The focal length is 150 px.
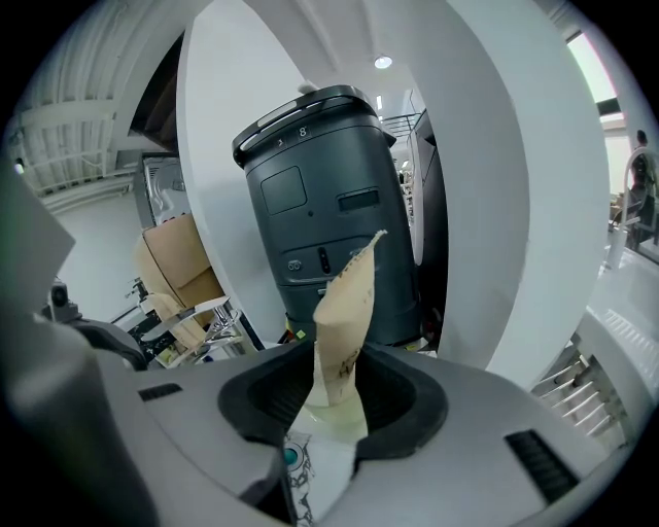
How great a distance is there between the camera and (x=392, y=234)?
443 mm

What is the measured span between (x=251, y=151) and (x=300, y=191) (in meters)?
0.245

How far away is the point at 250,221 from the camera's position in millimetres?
696

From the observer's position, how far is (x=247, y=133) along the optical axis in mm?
348

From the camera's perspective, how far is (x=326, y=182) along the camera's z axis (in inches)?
16.24

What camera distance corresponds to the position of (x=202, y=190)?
47.4 centimetres

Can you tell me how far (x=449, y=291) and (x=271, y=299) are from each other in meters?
0.773

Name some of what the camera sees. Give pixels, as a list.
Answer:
- wrapped toothbrush (345, 308)

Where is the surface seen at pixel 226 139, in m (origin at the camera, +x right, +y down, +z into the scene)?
(-0.514, -0.609, 0.545)

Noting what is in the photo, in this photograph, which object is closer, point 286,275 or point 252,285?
point 286,275

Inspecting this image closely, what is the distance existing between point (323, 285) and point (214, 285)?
519mm

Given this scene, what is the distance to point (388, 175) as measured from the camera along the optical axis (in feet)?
1.324

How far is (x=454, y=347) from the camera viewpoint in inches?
11.57

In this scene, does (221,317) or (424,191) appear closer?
(221,317)

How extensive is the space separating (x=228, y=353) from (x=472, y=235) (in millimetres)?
380

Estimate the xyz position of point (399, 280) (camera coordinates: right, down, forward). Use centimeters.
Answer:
(22.4, 5.3, 49.3)

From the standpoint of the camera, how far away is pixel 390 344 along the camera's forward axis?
1.893 ft

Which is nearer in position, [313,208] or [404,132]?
[313,208]
